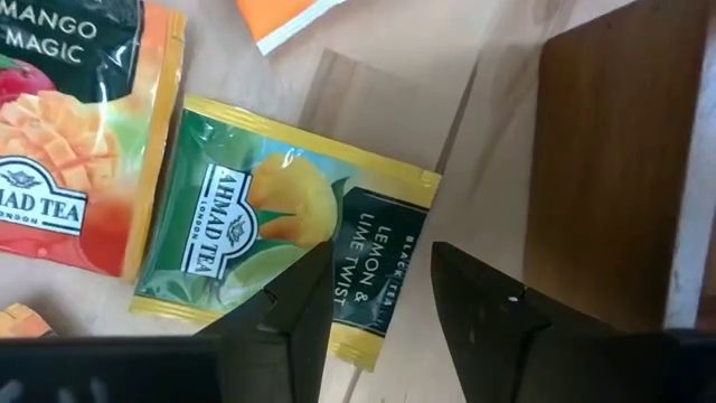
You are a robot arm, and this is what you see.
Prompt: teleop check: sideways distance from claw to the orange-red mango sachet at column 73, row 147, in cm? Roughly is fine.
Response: left: 9

